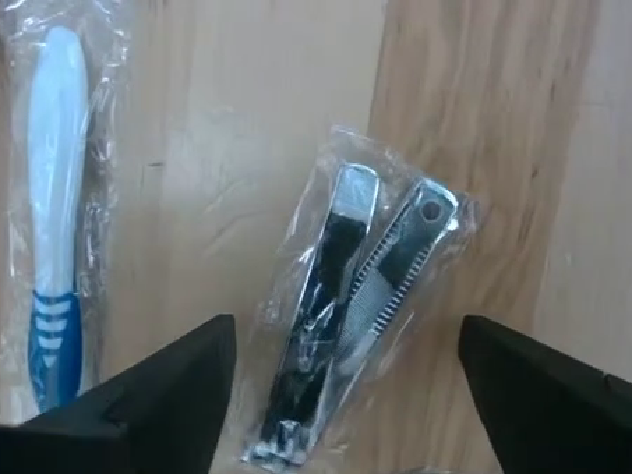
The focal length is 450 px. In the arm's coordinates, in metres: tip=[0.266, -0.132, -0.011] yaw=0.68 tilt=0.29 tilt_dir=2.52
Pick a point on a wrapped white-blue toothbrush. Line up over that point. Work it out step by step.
Wrapped white-blue toothbrush: pixel (55, 209)
Where the gripper would land: (358, 333)
Error right in the picture ≈ -0.071 m
Error up in the picture ≈ 0.029 m
Picture right, in the arm's axes = (cos(yaw), sin(yaw)) = (cos(0.68), sin(0.68)) = (0.778, 0.629)
Picture up, in the arm's axes = (-sin(yaw), cos(yaw)) = (-0.629, 0.778)
Move = error right × picture right + error up × picture up = -0.071 × (0.778, 0.629) + 0.029 × (-0.629, 0.778) = (-0.073, -0.022) m
Goal = tip + move = (0.266, -0.132) + (-0.073, -0.022) = (0.193, -0.154) m
Length of the move = √((-0.073)² + (-0.022)²) = 0.076 m
Lined up already (within 0.02 m)? 0.076 ≥ 0.02, so no
